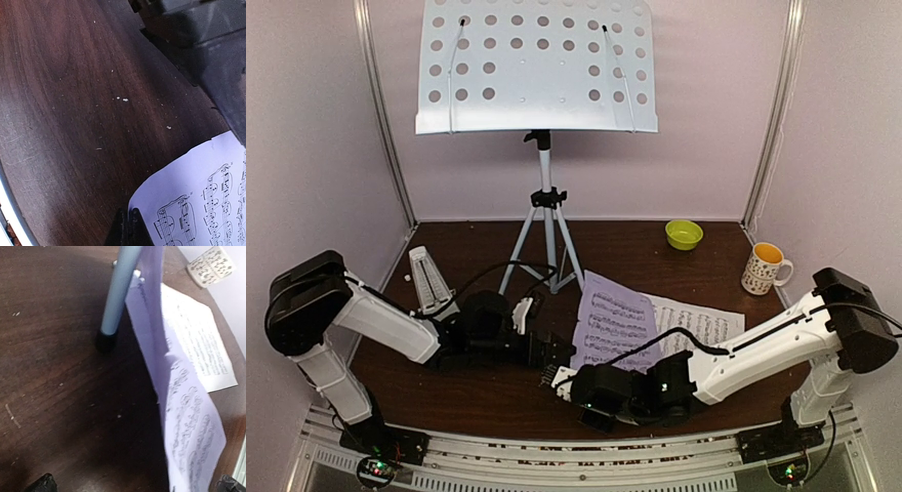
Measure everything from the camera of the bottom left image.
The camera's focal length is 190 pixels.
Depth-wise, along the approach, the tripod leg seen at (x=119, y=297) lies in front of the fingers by 7 cm.
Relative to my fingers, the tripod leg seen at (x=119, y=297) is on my left.
